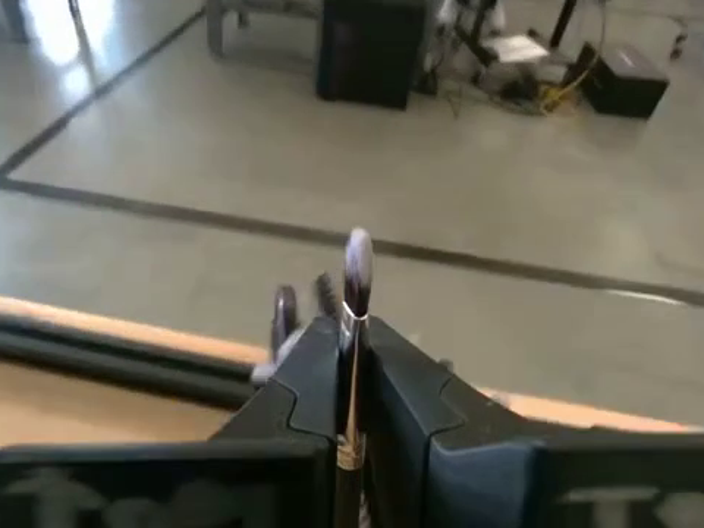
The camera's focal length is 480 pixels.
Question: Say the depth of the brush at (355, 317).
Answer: Approximately 0.10 m.

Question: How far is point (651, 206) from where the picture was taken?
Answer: Its depth is about 2.08 m.

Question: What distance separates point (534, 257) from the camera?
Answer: 1.75 m.

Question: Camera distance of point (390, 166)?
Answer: I'd say 2.07 m.

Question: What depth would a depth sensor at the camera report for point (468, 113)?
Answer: Somewhere near 2.53 m.

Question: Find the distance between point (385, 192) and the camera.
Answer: Roughly 1.92 m from the viewpoint.

